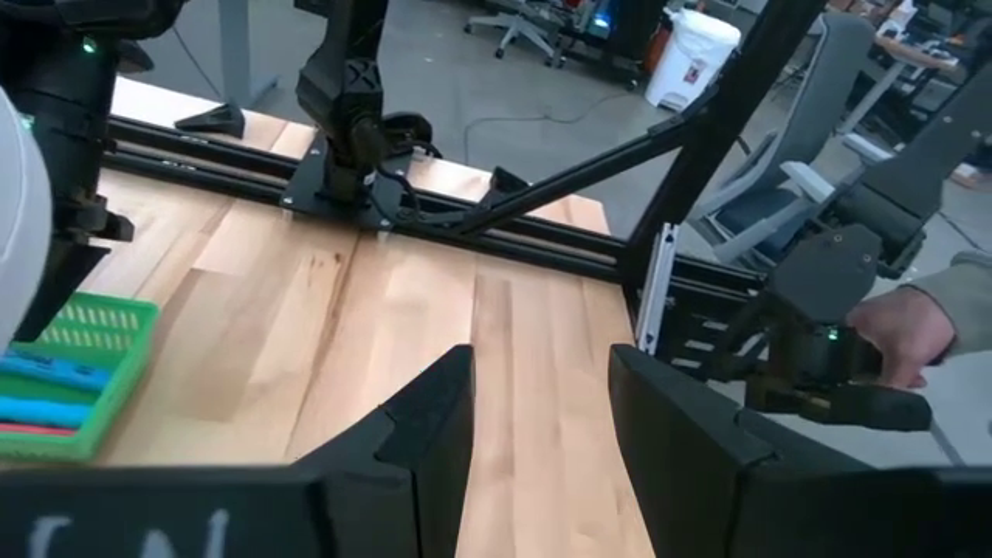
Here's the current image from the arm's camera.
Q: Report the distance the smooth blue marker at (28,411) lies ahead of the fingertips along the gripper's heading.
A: approx. 0.185 m
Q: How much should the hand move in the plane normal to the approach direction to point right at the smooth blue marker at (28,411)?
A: 0.326 m to the left, then 0.138 m down
